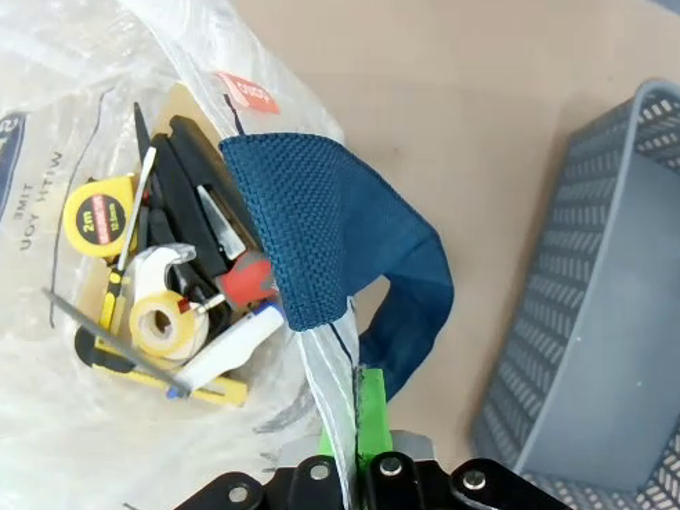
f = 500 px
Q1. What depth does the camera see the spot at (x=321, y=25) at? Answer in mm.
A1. 383 millimeters, roughly.

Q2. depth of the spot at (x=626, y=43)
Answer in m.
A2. The depth is 0.386 meters.

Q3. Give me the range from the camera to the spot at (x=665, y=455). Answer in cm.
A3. Estimated at 37.9 centimeters.

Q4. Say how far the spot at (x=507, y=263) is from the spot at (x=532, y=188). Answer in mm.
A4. Around 65 millimeters.

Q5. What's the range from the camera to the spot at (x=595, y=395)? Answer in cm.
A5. It's 38.5 centimeters away.

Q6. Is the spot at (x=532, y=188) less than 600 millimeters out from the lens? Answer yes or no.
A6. Yes

